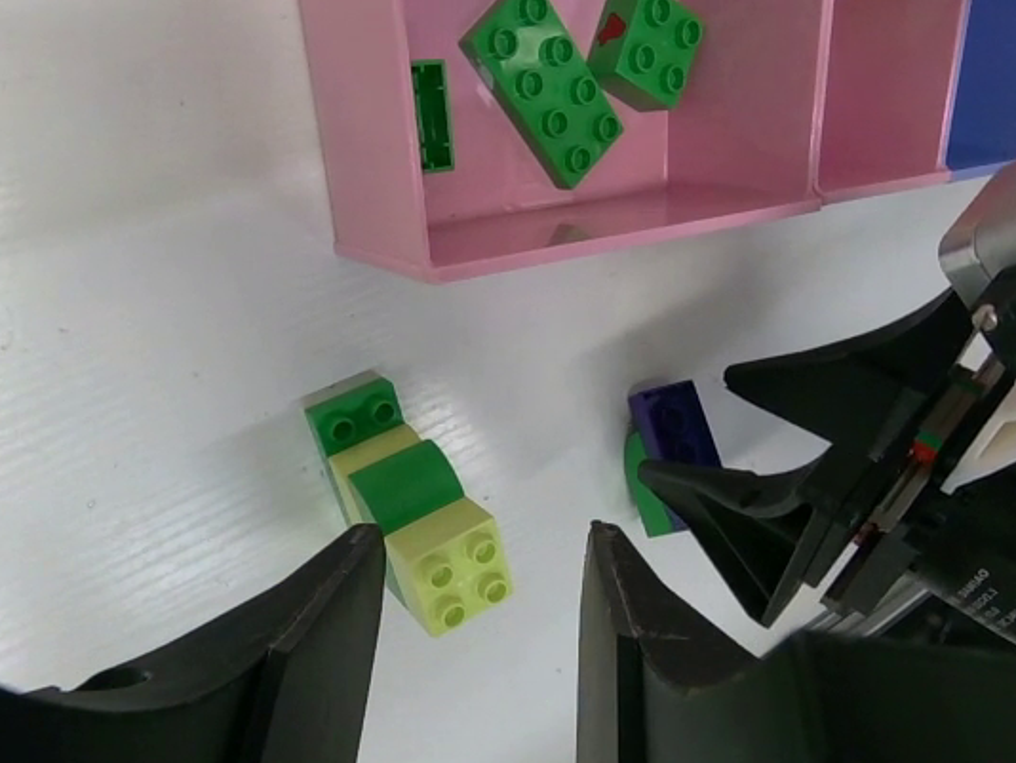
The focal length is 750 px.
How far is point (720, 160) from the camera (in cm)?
28.0
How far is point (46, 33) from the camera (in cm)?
19.3
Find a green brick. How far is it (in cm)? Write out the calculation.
Pixel: (520, 50)
Edges: (507, 113), (585, 61)
Apparent span = sqrt((585 - 507)^2 + (113 - 61)^2) = 94 px
Actual span ≈ 3.4 cm
Depth = focal length * actual span / apparent span = 750 * 3.4 / 94 = 27.1 cm
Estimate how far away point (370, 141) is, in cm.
20.0
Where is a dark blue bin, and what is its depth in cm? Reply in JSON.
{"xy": [1015, 44], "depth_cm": 31.4}
